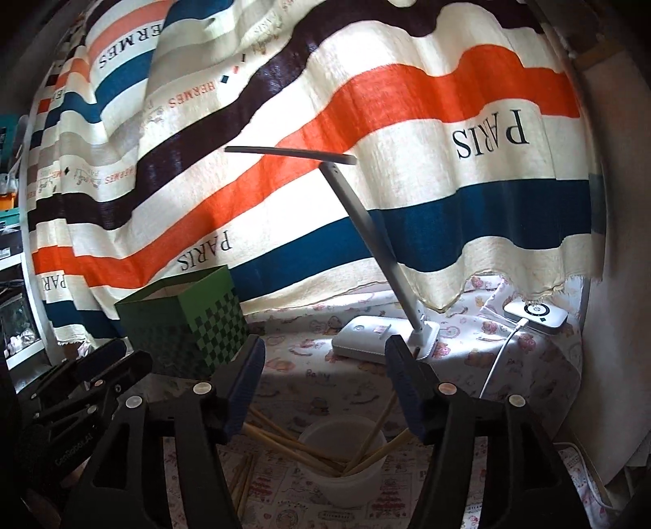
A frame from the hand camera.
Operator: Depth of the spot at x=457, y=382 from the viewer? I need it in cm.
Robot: 26.0 cm
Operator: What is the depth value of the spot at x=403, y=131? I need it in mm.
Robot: 191 mm
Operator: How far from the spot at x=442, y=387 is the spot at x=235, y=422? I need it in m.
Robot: 0.071 m
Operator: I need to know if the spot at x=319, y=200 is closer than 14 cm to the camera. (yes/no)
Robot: no
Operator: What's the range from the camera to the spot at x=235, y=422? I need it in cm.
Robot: 7.0 cm
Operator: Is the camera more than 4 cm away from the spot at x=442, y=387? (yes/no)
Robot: yes
